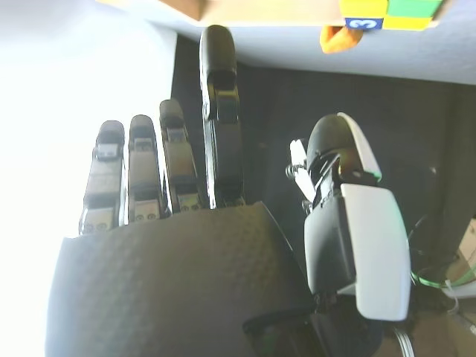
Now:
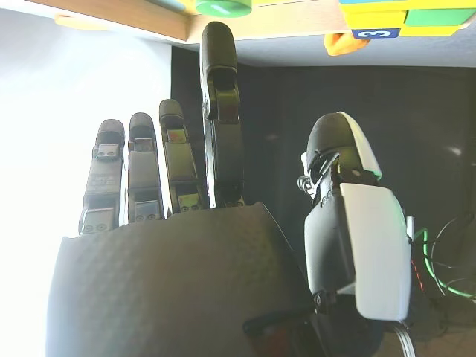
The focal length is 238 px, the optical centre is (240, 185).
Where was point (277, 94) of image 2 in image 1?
[270, 93]
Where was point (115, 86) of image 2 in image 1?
[120, 63]
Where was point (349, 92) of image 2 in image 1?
[338, 97]
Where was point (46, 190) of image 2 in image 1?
[41, 156]
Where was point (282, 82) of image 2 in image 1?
[276, 83]
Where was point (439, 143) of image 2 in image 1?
[416, 151]
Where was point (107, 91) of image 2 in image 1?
[112, 67]
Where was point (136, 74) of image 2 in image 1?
[141, 55]
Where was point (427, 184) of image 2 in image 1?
[403, 188]
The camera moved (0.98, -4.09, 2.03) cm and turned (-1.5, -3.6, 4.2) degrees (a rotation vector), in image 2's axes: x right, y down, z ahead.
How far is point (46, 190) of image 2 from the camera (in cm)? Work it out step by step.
Match in image 1: (41, 156)
Lens distortion: too large to triangulate
Estimated depth ≈ 35.0 cm
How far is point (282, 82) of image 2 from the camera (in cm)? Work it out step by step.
Match in image 1: (276, 83)
Lens distortion: small
With the camera's turn undone = (276, 83) rotated by (1.5, 3.6, -4.2) degrees = (284, 71)
Parallax in y = 71 - 82 = -11 px
Pixels from centre = 71 - 185 = -114 px
Depth = (focal length * move down - pixels from centre * move ahead) / parallax = (238 * (-4.09) - (-114) * 2.03) / (-11) = (-973.42 - (-231.42)) / (-11) = -742 / (-11) = 67.5 cm
